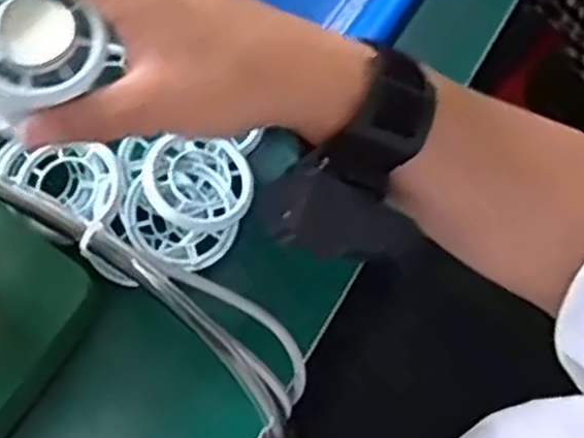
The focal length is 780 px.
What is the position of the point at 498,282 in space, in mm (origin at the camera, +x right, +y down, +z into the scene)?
(104, 32, 414)

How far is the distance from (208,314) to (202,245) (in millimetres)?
42

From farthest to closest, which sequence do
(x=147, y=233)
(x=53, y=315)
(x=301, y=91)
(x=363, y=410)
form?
(x=363, y=410)
(x=147, y=233)
(x=53, y=315)
(x=301, y=91)

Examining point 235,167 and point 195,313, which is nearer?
point 195,313

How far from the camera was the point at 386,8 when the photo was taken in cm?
49.4

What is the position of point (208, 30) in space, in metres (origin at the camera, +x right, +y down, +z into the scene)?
(-0.031, -0.071, 0.287)

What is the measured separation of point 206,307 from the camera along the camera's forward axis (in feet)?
1.20

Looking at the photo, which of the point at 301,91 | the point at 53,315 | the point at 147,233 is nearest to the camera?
the point at 301,91

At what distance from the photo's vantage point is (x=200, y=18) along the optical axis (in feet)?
0.94

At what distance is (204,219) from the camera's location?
15.33 inches

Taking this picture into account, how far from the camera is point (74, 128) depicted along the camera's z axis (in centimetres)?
28.4

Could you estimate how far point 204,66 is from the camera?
0.954 ft

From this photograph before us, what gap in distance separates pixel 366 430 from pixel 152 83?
413 mm

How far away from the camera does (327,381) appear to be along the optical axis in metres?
0.64

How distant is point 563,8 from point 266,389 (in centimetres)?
67.8

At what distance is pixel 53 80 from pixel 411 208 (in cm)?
17.7

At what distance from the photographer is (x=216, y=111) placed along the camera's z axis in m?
0.30

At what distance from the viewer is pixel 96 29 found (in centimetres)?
29.2

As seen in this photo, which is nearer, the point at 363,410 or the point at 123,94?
the point at 123,94

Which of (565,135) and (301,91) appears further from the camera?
(565,135)

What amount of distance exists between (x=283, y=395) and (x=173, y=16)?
0.625 feet

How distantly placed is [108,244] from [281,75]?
116 millimetres

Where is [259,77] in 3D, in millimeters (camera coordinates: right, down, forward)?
(-13, -55, 299)
